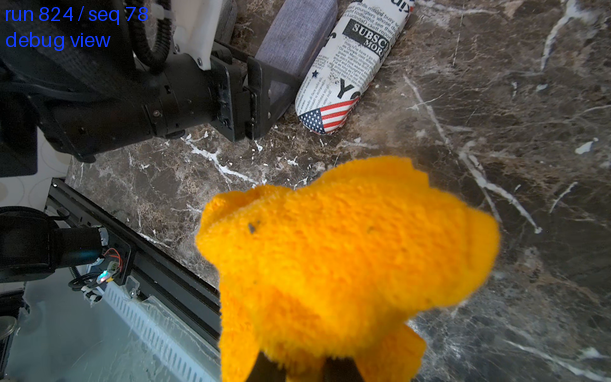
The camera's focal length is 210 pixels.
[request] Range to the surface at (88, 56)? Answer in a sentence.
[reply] The photo places the surface at (88, 56) at a depth of 101mm.
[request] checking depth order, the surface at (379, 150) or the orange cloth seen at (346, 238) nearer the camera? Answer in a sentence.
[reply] Between the surface at (379, 150) and the orange cloth seen at (346, 238), the one more in the foreground is the orange cloth seen at (346, 238).
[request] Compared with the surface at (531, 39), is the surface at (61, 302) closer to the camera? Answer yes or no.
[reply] no
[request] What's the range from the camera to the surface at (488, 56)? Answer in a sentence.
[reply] In this image, the depth of the surface at (488, 56) is roughly 196mm.
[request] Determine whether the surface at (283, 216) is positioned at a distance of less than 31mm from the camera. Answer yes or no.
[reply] no
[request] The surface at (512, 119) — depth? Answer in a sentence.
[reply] Relative to the camera, the surface at (512, 119) sits at a depth of 185mm.
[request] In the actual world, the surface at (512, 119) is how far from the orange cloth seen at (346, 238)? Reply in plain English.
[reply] Straight-line distance, the surface at (512, 119) to the orange cloth seen at (346, 238): 220mm.
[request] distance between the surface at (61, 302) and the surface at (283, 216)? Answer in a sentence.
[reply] The straight-line distance between the surface at (61, 302) and the surface at (283, 216) is 699mm.
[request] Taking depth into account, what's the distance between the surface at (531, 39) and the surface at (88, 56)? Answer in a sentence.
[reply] The distance of the surface at (531, 39) from the surface at (88, 56) is about 316mm.
